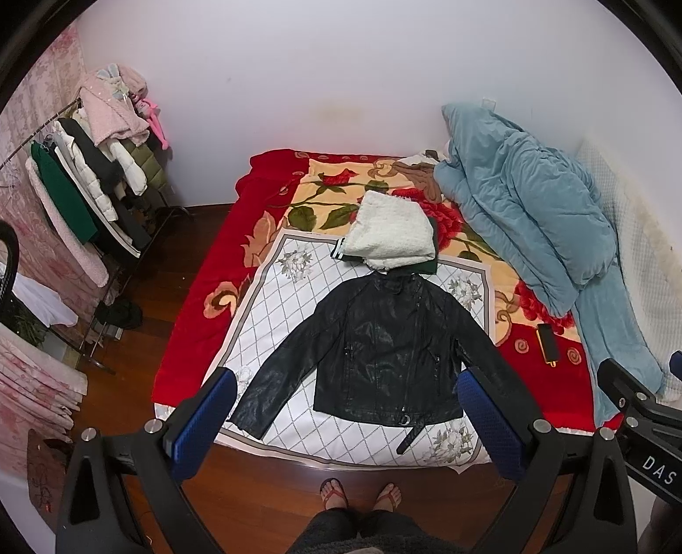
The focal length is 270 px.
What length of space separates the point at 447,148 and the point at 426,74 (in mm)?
394

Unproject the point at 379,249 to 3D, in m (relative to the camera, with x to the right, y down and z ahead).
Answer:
(0.096, -0.067, 0.667)

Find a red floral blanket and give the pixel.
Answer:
(190, 308)

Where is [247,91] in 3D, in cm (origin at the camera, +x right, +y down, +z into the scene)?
(-49.6, -98.3, 112.6)

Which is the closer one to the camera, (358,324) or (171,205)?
(358,324)

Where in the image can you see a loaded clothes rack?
[89,176]

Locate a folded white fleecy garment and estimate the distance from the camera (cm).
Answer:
(389, 231), 68.5 cm

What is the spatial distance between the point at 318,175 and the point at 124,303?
1388 mm

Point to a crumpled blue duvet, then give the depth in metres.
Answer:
(531, 216), 0.808 metres

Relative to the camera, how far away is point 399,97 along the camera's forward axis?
1.11 metres

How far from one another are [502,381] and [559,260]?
0.60 m

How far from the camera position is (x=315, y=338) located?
0.52m

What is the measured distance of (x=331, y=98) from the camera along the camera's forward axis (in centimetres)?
115.7

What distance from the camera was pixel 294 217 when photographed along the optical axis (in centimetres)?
107.3

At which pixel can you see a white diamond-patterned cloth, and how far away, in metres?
(278,299), 0.674 metres

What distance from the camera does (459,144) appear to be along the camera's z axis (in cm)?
103.3

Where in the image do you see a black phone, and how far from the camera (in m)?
(547, 346), 0.601 m

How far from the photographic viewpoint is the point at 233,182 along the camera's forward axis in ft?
5.41

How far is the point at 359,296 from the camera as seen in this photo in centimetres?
59.8

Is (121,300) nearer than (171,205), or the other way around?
(121,300)

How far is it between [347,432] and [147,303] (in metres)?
1.54

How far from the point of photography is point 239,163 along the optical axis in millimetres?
1522
